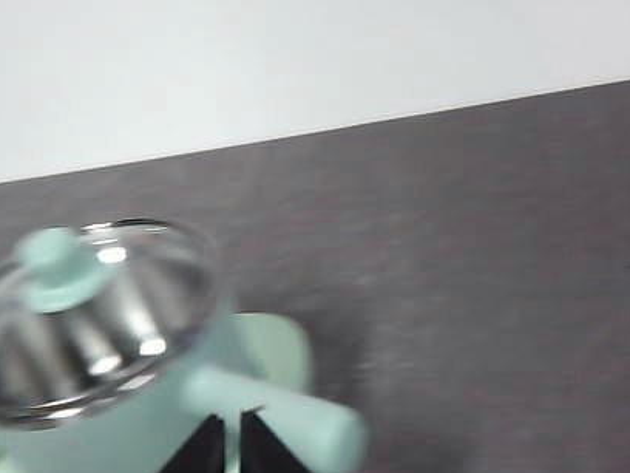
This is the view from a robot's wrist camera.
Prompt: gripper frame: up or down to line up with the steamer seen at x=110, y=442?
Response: Down.

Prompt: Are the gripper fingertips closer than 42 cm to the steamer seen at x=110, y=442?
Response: Yes.

